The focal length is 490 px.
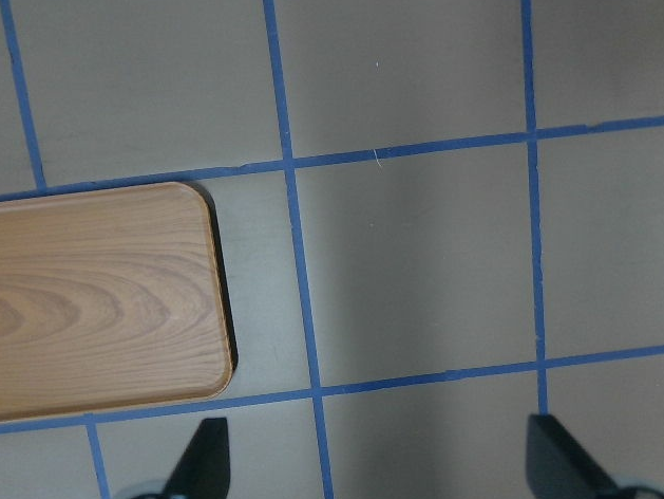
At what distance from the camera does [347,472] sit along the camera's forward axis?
0.53 m

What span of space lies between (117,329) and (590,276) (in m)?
0.49

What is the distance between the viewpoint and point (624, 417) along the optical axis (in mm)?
527

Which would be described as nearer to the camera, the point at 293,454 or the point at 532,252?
the point at 532,252

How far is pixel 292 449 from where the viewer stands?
1.733 feet

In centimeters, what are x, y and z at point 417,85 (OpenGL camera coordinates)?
(8.2, 15.8, -47.0)

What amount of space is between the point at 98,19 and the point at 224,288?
279mm

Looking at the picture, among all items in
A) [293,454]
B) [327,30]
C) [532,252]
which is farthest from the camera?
[293,454]

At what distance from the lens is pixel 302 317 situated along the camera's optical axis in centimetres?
50.5

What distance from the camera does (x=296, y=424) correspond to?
1.717 feet

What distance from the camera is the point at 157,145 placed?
1.560ft

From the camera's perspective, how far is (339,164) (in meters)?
0.48

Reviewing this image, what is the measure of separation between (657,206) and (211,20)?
47.7cm

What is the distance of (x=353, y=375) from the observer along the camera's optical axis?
20.30 inches

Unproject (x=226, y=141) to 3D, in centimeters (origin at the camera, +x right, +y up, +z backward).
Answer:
(-10.3, 10.5, -47.6)

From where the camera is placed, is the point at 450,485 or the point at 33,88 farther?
the point at 450,485

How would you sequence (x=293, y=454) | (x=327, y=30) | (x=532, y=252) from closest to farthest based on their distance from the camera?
(x=327, y=30)
(x=532, y=252)
(x=293, y=454)

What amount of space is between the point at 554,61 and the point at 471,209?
0.16 m

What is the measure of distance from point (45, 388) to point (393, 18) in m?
0.51

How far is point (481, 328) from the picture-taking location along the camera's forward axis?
509mm

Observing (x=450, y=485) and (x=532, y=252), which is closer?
(x=532, y=252)

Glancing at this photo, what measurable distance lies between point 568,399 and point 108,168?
53.2cm

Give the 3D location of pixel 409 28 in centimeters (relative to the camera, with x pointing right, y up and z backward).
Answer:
(7.3, 21.0, -46.1)
